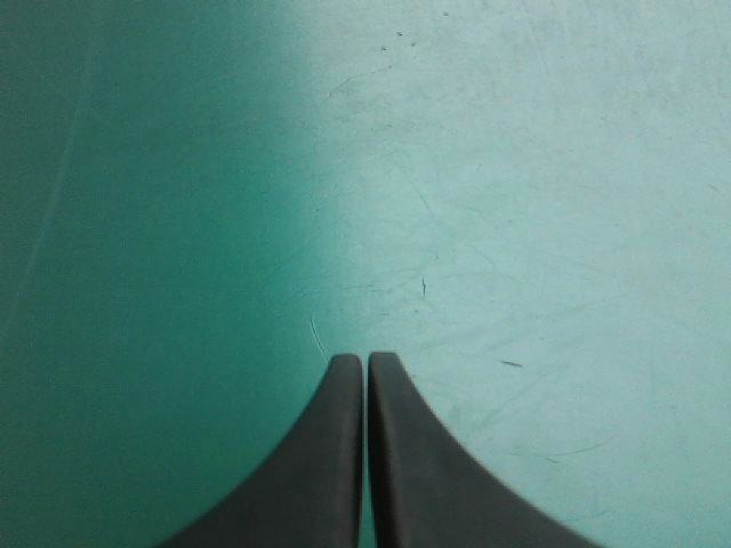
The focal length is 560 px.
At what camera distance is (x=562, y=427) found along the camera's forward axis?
24.3cm

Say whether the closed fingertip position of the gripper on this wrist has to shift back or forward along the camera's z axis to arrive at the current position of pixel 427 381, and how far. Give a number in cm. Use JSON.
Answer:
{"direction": "forward", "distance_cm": 13.0}

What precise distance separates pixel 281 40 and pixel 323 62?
0.093ft

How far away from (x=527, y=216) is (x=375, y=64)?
0.386 ft

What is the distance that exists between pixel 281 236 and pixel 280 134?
0.06 meters

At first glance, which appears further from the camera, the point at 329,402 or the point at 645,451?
the point at 645,451

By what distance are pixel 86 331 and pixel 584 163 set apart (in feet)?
0.83

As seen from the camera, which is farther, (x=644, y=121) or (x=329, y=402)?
(x=644, y=121)

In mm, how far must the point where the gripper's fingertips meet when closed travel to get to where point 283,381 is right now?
140

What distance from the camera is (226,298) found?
0.27 m

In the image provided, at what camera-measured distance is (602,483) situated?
0.770ft

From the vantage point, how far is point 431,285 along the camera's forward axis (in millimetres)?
266

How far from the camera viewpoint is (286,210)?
28.2cm

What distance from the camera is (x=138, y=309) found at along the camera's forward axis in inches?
10.45

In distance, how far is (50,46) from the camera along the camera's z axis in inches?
12.61

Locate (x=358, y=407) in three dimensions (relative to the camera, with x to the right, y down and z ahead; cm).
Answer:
(0.0, 2.7, 9.4)

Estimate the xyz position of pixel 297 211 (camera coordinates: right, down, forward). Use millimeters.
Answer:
(-32, -17, 281)

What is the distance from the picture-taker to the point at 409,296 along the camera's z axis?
0.26 metres

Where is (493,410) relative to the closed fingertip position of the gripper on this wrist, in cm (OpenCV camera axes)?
(5.6, 4.0, 12.6)

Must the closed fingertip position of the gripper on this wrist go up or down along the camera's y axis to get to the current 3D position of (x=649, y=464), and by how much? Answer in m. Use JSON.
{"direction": "down", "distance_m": 0.059}

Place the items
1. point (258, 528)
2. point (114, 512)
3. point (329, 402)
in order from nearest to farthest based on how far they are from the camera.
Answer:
point (258, 528), point (329, 402), point (114, 512)

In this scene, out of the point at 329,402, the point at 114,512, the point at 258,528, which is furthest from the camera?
the point at 114,512

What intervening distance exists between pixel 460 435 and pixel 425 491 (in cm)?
18.4

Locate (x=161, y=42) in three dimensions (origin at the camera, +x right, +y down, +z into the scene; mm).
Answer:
(-112, -114, 320)

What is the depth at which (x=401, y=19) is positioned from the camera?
1.055ft

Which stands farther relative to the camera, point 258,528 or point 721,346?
point 721,346

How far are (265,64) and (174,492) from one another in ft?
0.72
